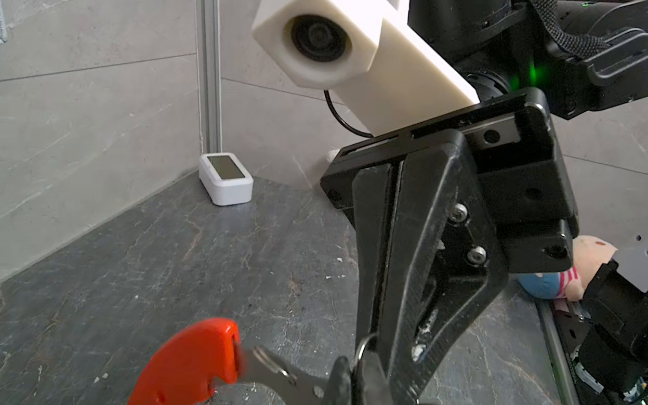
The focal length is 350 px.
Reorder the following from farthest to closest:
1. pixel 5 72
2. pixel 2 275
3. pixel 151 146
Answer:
pixel 151 146 > pixel 2 275 > pixel 5 72

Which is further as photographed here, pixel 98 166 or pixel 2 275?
pixel 98 166

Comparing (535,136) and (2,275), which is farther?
(2,275)

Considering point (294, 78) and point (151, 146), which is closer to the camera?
point (294, 78)

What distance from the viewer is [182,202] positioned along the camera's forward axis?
68.9cm

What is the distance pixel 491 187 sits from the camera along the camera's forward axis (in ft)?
0.448

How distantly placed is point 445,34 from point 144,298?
474 mm

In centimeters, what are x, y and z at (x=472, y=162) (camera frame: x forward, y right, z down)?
(13.2, 5.9, -1.5)

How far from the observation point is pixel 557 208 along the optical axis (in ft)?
0.417

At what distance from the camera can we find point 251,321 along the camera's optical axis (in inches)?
18.54

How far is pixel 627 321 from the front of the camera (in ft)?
1.166

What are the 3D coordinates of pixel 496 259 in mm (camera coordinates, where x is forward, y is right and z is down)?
(138, 71, 21)

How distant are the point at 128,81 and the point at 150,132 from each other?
3.83 inches

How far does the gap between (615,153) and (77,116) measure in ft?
2.966

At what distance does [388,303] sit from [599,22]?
7.83 inches

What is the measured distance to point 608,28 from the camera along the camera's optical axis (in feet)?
0.592

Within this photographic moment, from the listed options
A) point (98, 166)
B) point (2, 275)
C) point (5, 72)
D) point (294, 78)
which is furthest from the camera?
point (98, 166)

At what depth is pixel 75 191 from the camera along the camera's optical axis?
0.583 meters

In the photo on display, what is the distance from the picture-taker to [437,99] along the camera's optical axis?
0.137m

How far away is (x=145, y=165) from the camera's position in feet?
2.291

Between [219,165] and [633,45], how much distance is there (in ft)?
2.189

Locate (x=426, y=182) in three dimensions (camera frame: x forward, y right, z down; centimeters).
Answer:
(12.0, 3.7, -0.7)

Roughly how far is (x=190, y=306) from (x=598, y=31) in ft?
1.626
